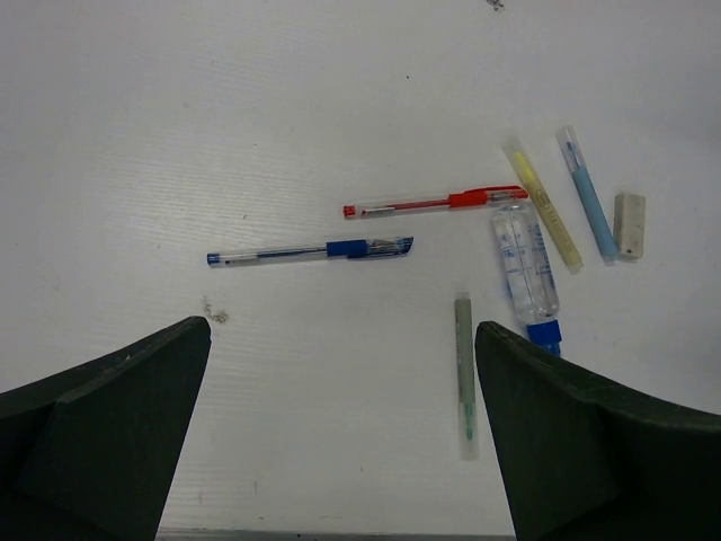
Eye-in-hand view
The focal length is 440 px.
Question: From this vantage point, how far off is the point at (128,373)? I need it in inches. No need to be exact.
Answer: roughly 4 inches

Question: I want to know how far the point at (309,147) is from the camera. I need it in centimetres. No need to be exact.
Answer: roughly 34 centimetres

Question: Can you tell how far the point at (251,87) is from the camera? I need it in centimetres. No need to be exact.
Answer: roughly 34 centimetres

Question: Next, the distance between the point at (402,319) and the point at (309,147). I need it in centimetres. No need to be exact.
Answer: roughly 15 centimetres

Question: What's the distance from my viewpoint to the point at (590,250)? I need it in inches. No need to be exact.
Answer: roughly 14 inches

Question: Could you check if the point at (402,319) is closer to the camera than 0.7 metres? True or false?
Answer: true

